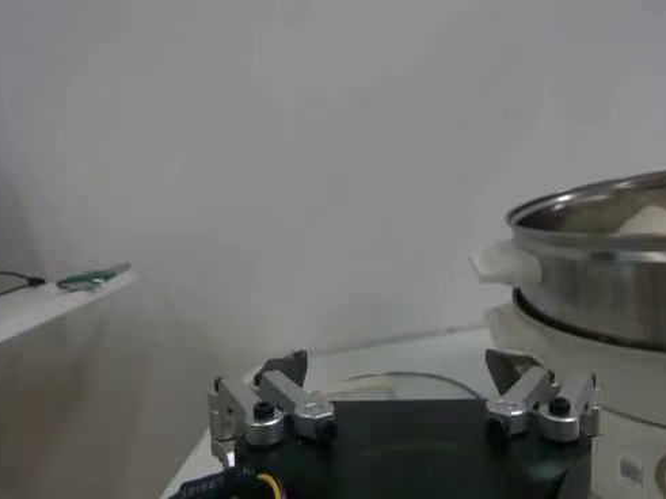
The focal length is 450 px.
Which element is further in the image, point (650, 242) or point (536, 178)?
point (536, 178)

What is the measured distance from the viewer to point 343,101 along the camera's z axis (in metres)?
0.67

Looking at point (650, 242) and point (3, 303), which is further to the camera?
point (3, 303)

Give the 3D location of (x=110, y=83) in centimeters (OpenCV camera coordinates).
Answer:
(-34.3, -25.7, 72.2)

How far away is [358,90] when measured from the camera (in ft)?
2.18

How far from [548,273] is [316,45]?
0.51 metres

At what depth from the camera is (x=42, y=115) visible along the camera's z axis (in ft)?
2.46

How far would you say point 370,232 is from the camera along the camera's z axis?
27.75 inches

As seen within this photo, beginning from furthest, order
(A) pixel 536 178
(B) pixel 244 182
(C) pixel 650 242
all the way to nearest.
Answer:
(B) pixel 244 182
(A) pixel 536 178
(C) pixel 650 242

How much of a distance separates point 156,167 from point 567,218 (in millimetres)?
609

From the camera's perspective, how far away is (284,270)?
2.428 feet

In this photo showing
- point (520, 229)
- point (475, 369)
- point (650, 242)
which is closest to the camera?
point (650, 242)

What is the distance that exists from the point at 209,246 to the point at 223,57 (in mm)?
292

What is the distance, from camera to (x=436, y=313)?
0.72 metres

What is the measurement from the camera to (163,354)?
0.81 meters

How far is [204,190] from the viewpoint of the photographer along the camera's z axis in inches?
28.86

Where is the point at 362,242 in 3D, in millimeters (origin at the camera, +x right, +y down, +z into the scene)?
(49, -12, 710)

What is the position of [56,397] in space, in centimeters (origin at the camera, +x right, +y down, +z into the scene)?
(-50.4, 27.2, 85.7)

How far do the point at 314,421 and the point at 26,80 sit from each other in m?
0.82

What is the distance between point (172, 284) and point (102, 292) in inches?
7.57

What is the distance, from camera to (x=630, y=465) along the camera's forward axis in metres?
0.28

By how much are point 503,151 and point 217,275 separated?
49.8 cm

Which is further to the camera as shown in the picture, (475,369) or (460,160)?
(460,160)
